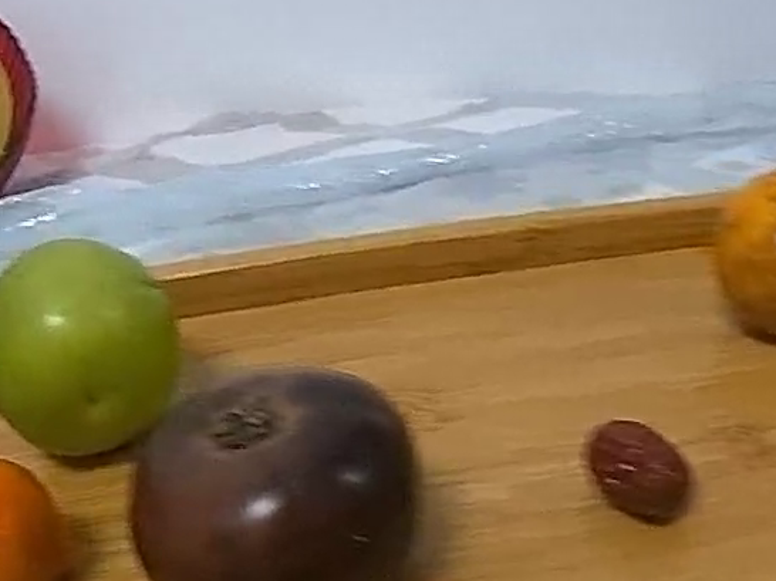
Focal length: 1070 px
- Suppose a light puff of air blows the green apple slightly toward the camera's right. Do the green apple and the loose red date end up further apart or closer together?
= closer together
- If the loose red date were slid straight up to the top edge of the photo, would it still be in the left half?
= no
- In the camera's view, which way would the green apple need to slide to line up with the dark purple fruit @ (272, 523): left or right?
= right
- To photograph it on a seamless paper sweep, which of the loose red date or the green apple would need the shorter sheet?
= the loose red date
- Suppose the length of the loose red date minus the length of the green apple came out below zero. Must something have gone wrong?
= no
